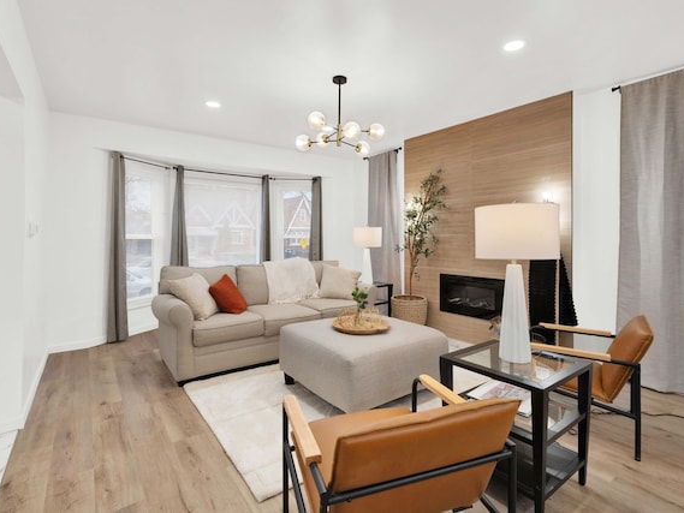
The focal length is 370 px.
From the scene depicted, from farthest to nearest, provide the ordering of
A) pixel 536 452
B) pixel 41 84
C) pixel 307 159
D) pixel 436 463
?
pixel 307 159
pixel 41 84
pixel 536 452
pixel 436 463

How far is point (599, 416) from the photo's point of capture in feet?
8.21

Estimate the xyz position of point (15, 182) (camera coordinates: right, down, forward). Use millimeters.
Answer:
(-2103, -481, 2452)

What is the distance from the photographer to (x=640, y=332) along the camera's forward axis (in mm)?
1961

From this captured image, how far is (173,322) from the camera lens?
3094 millimetres

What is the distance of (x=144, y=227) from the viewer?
507cm

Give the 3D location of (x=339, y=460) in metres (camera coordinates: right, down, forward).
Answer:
(-0.01, 0.53, 0.97)

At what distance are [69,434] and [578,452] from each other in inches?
115

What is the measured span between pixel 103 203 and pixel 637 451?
5261 millimetres

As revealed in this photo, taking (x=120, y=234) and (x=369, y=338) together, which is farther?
(x=120, y=234)

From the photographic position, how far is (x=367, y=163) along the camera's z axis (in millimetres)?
6130

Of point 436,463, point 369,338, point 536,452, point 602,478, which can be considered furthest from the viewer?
point 369,338

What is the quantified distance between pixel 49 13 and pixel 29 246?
156 centimetres

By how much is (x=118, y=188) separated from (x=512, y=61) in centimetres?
426

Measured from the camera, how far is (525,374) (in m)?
1.75

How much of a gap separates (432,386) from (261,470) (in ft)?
3.41

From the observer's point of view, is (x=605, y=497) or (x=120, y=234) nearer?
(x=605, y=497)

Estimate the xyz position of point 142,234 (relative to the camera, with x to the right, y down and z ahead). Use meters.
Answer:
(-2.65, -0.29, 5.02)

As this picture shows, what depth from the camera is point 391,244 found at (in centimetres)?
563

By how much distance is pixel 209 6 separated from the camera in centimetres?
224

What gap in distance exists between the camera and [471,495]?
125 centimetres

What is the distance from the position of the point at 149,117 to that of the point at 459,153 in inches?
141

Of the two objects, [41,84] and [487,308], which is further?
[487,308]
